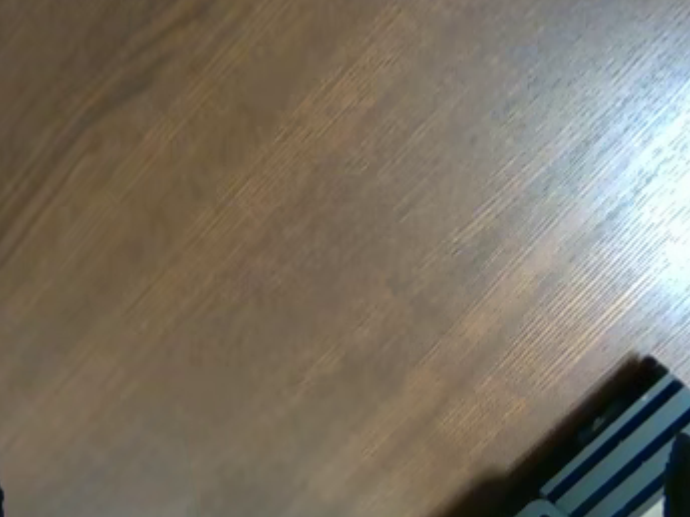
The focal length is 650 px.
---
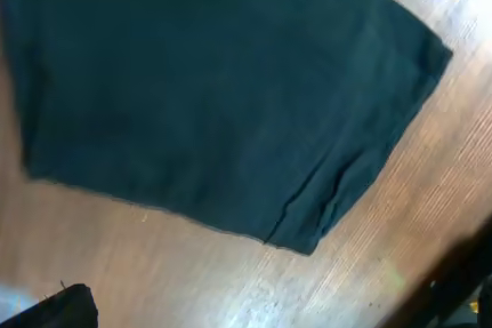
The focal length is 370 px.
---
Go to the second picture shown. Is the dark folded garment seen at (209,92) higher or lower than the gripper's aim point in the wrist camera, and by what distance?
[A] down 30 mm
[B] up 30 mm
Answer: B
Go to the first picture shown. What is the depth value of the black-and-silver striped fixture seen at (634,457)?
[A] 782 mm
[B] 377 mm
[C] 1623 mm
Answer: B
